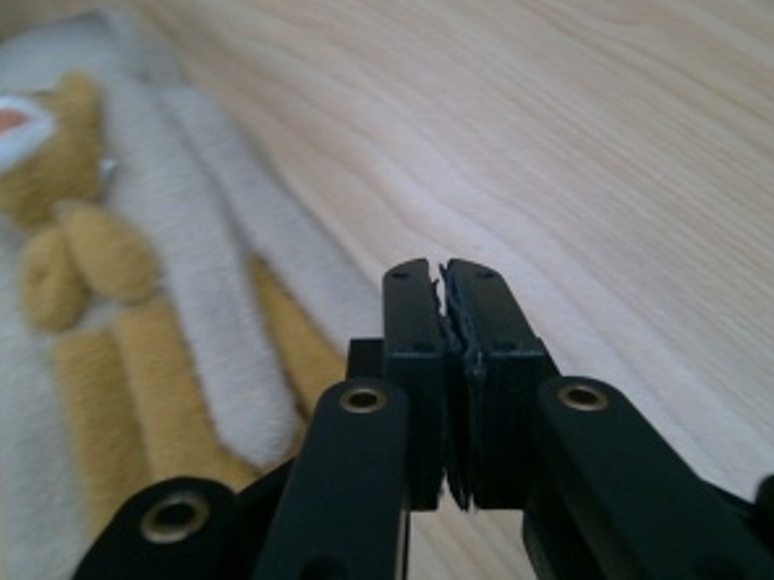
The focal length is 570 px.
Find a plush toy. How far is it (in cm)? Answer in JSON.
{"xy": [95, 301], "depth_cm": 14.8}
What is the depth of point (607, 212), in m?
0.184
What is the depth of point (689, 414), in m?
0.150
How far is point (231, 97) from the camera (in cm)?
23.2
